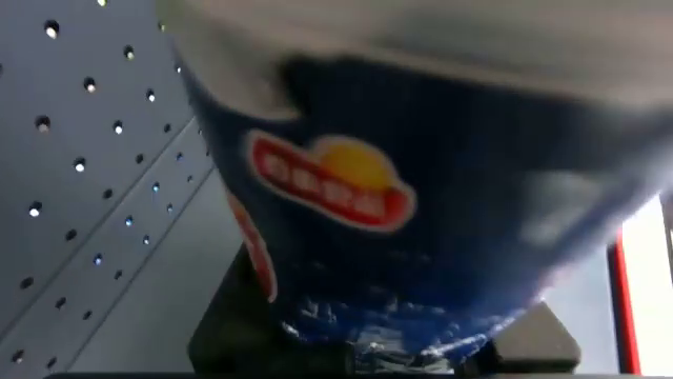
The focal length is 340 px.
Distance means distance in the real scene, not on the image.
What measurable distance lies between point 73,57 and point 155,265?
119 mm

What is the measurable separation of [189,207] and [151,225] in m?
0.029

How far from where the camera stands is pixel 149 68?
176 millimetres

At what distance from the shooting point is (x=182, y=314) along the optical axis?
19.3 centimetres

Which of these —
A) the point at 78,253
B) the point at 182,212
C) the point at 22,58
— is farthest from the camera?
the point at 182,212

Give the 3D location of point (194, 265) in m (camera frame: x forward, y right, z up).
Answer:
(0.207, -0.085, -0.041)

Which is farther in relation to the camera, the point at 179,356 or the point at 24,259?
the point at 179,356

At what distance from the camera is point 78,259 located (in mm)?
166

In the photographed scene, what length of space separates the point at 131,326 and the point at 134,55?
14.2cm

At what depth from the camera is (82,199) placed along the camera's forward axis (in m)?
0.159

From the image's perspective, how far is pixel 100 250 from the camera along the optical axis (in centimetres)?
17.6

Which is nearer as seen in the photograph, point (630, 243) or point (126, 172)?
point (126, 172)

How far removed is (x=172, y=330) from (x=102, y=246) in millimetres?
57

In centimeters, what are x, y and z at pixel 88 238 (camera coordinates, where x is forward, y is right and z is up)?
(16.8, -12.1, -2.0)

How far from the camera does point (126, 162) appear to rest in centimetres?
17.7

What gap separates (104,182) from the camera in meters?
0.168

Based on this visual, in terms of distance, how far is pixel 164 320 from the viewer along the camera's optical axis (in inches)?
7.50

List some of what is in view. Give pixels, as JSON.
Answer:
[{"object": "blue can", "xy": [421, 190]}]
